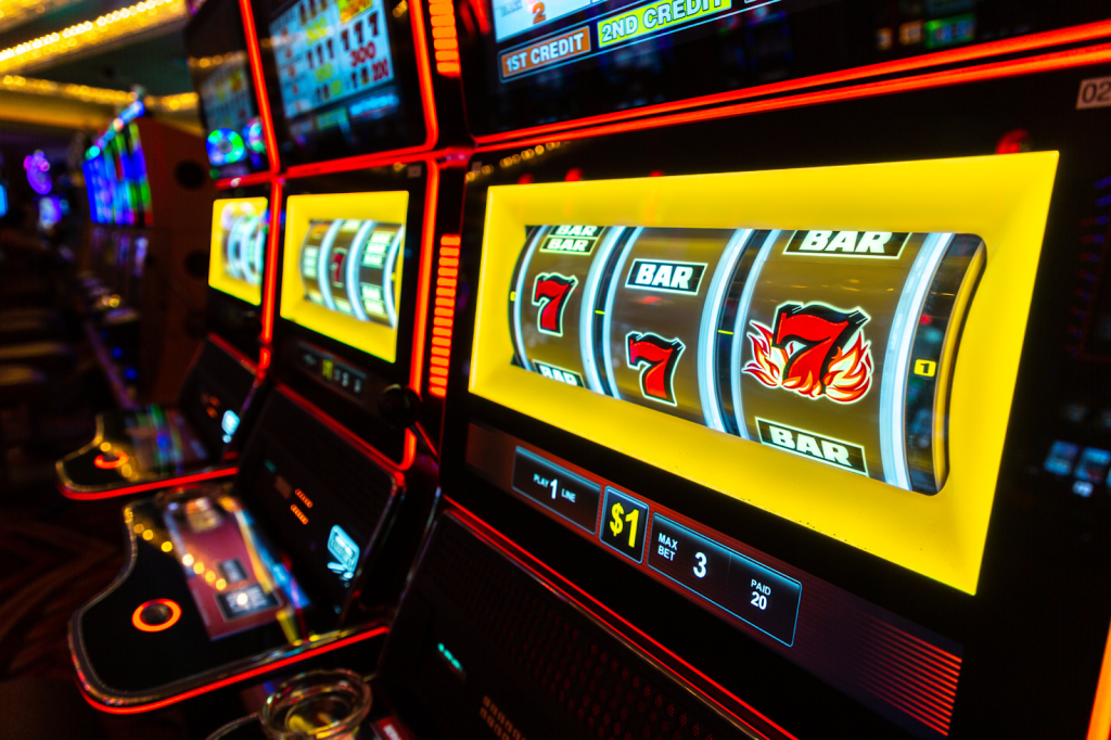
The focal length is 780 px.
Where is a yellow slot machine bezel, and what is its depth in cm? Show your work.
Location: (806, 204)
Edge pixels: (477, 293), (1016, 365)
Apparent size = sqrt((1016 - 477)^2 + (365 - 293)^2) = 544 px
Real size ≈ 35.3 cm
Depth = focal length * real size / apparent size = 780 * 35.3 / 544 = 50.6 cm
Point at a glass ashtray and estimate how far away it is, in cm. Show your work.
Location: (317, 706)
Edge pixels: (259, 719), (370, 696)
Apparent size = sqrt((370 - 259)^2 + (719 - 696)^2) = 113 px
Real size ≈ 11.1 cm
Depth = focal length * real size / apparent size = 780 * 11.1 / 113 = 76.6 cm
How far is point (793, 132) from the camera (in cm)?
51.1
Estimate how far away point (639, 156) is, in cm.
61.0
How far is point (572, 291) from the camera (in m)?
0.692
